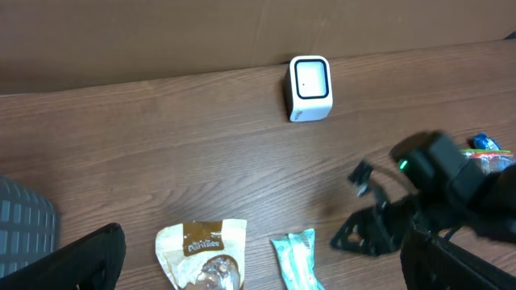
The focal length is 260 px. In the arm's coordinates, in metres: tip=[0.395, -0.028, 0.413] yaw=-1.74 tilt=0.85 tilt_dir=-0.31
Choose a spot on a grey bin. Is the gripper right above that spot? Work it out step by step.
Grey bin: at (29, 217)
Where the gripper would land: (221, 248)
Gap right in the image ≈ -0.270 m
Gap up in the image ≈ 0.034 m
Image right, in the arm's axes = (cos(yaw), sin(yaw)) = (cos(-1.74), sin(-1.74)) = (-0.168, -0.986)
Image up, in the arm's axes = (-sin(yaw), cos(yaw)) = (0.986, -0.168)
Move = gap right × image right + gap up × image up = -0.270 × (-0.168, -0.986) + 0.034 × (0.986, -0.168) = (0.079, 0.261) m
New position = tip + move = (0.395, -0.028) + (0.079, 0.261) = (0.474, 0.233) m
Length of the move = √(0.079² + 0.261²) = 0.273 m
Lined up (within 0.02 m)? 0.273 ≥ 0.02, so no
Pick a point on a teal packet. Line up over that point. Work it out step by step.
Teal packet: at (294, 246)
Where the gripper would land: (221, 248)
Gap right in the image ≈ 0.135 m
Gap up in the image ≈ 0.004 m
Image right, in the arm's axes = (cos(yaw), sin(yaw)) = (cos(-1.74), sin(-1.74)) = (-0.168, -0.986)
Image up, in the arm's axes = (-sin(yaw), cos(yaw)) = (0.986, -0.168)
Move = gap right × image right + gap up × image up = 0.135 × (-0.168, -0.986) + 0.004 × (0.986, -0.168) = (-0.019, -0.134) m
New position = tip + move = (0.395, -0.028) + (-0.019, -0.134) = (0.376, -0.162) m
Length of the move = √((-0.019)² + (-0.134)²) = 0.135 m
Lined up before moving (within 0.02 m)? 0.135 ≥ 0.02, so no
